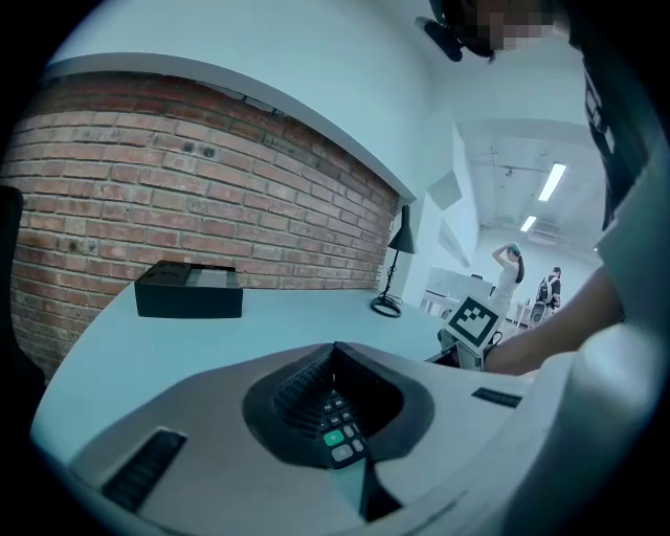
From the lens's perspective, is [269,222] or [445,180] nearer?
[269,222]

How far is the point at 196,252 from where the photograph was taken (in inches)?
15.77

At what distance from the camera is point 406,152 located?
2.475ft

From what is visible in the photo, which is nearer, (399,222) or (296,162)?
(296,162)

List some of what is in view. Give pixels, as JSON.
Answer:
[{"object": "person", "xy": [510, 266]}]

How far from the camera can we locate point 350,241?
2.666 ft

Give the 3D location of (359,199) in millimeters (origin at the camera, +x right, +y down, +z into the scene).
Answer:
(121, -350, 789)

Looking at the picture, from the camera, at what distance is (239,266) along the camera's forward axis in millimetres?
502

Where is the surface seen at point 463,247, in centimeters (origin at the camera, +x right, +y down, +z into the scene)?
(226.4, -32.6, 236.7)

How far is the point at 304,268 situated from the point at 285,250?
11.9 cm

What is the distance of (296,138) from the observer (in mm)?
507

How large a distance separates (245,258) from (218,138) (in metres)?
0.415

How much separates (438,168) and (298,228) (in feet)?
3.044

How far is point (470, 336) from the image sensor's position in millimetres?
149

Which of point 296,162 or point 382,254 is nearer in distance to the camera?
point 296,162

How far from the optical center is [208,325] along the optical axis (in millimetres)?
278

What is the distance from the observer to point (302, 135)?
51.5 cm

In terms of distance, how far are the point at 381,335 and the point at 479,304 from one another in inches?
13.21
